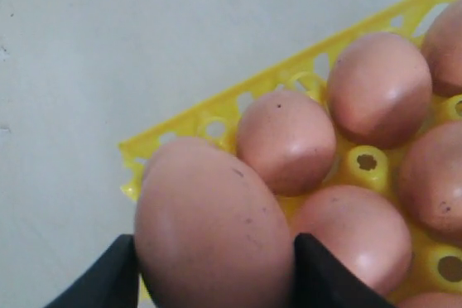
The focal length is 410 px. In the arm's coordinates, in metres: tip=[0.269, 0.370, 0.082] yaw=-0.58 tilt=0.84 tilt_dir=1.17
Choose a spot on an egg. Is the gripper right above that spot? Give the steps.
Egg: pixel (379, 81)
Going straight down, the gripper lands at: (215, 263)
Offset right in the image ≈ 0.062 m
Offset up in the image ≈ 0.074 m
Image right, in the arm's axes = (cos(yaw), sin(yaw)) = (cos(-0.58), sin(-0.58)) = (0.836, -0.548)
Image up, in the arm's axes = (-sin(yaw), cos(yaw)) = (0.548, 0.836)
Move = offset right × image right + offset up × image up = 0.062 × (0.836, -0.548) + 0.074 × (0.548, 0.836) = (0.092, 0.028) m
Goal = tip + move = (0.269, 0.370) + (0.092, 0.028) = (0.361, 0.398) m
Distance to move = √(0.092² + 0.028²) = 0.096 m
Lined up (within 0.02 m)? 0.096 ≥ 0.02, so no
